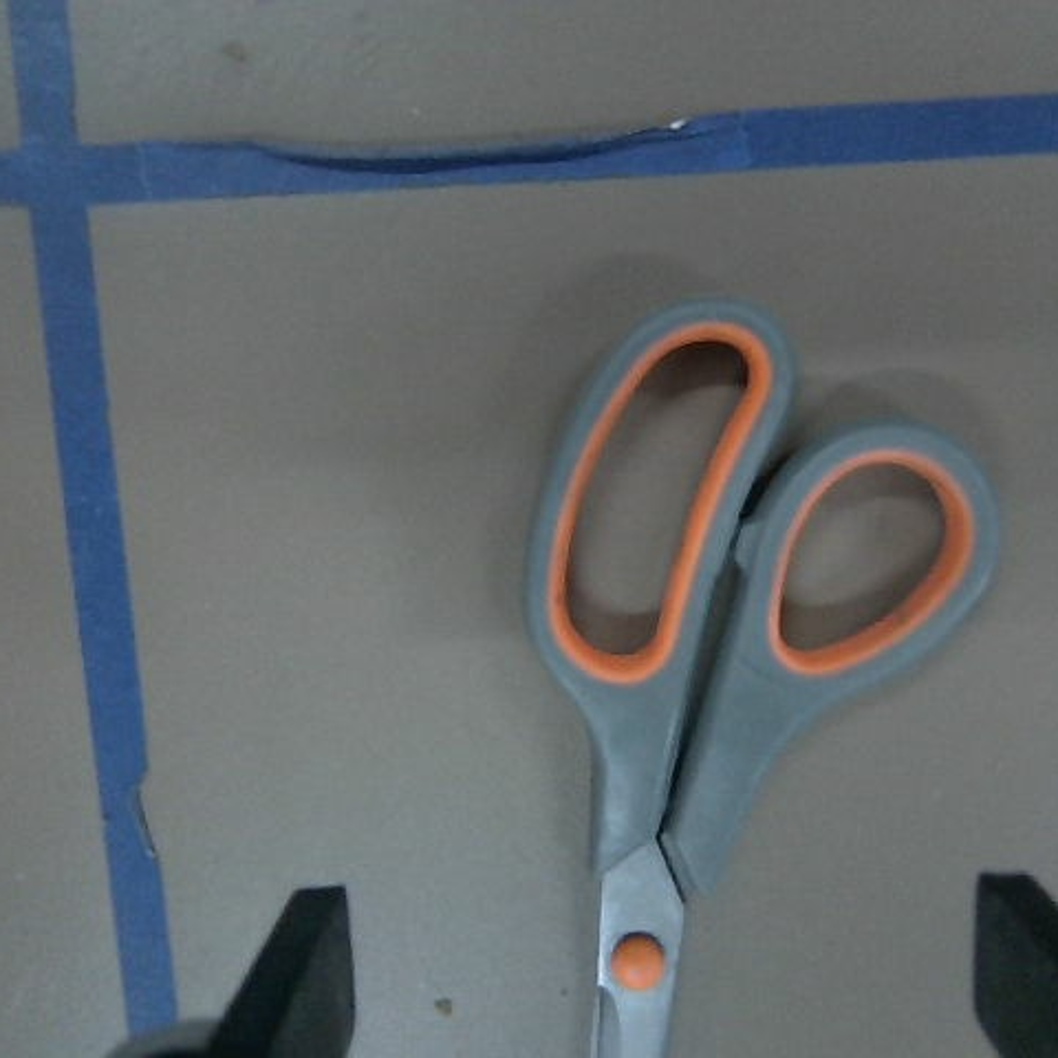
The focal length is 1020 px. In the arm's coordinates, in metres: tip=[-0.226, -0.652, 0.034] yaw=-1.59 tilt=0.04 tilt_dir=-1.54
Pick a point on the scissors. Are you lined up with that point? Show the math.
Scissors: at (660, 832)
Spot straight below the gripper: (641, 836)
Gap right in the picture: about 0.004 m
Gap up in the picture: about 0.000 m
Picture right, in the arm's axes = (cos(yaw), sin(yaw)) = (cos(-1.59), sin(-1.59)) = (-0.019, -1.000)
Picture up, in the arm's axes = (-sin(yaw), cos(yaw)) = (1.000, -0.019)
Move = gap right * picture right + gap up * picture up = 0.004 * (-0.019, -1.000) + 0.000 * (1.000, -0.019) = (0.000, -0.004) m
New position = tip + move = (-0.226, -0.652) + (0.000, -0.004) = (-0.226, -0.656) m
Distance to move = sqrt(0.000^2 + (-0.004)^2) = 0.004 m
Lined up (within 0.02 m)? 0.004 < 0.02, so yes
